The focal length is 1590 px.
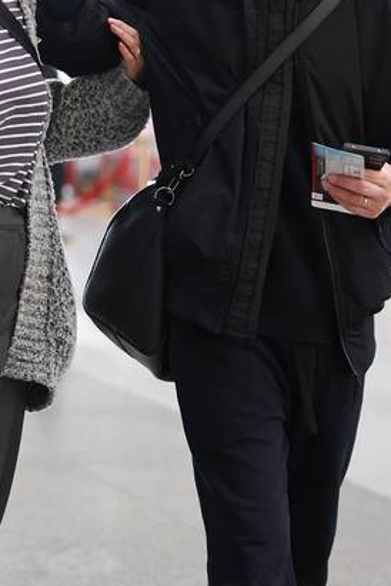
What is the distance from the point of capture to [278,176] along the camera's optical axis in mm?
2561

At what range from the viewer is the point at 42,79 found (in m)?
2.54

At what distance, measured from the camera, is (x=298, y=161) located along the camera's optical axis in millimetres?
2603

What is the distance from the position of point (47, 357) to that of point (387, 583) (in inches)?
87.1

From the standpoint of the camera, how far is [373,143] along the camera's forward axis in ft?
8.79

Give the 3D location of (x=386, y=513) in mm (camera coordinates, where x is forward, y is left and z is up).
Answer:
(5422, -652, -757)

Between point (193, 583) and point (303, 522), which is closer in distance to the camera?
point (303, 522)

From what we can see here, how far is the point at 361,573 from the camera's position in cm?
464

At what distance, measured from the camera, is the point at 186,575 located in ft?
14.9

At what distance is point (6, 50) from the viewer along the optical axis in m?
2.48

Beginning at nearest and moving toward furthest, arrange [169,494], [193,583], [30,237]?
[30,237], [193,583], [169,494]

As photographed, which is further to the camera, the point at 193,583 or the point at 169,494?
the point at 169,494

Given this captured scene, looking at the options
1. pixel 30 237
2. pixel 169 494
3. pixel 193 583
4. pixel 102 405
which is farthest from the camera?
pixel 102 405

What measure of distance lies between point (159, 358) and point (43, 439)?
12.7 feet

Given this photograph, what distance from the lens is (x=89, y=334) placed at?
9.87 meters

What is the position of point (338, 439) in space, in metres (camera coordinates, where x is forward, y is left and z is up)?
(2.71, -0.25, -0.25)

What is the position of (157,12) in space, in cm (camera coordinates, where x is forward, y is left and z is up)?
(269, 6, 47)

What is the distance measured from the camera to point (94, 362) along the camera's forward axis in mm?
8766

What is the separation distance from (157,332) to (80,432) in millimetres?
4092

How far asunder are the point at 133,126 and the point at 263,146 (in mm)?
326

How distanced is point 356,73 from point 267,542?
780 mm

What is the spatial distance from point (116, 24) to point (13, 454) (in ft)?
2.44

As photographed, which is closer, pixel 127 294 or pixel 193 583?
pixel 127 294
